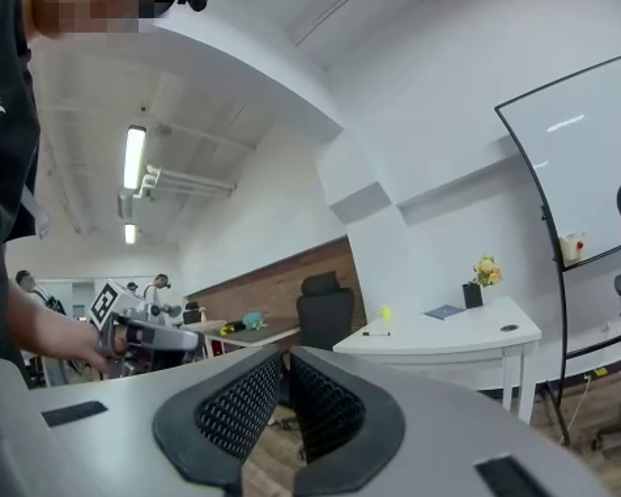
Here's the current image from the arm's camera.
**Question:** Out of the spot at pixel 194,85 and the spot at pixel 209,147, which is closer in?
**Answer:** The spot at pixel 194,85 is closer to the camera.

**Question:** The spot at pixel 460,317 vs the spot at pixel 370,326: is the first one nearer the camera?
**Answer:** Yep.

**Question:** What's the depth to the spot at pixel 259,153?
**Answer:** Approximately 2.38 m.

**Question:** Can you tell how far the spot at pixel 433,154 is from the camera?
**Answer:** The camera is 1.14 m from the spot at pixel 433,154.

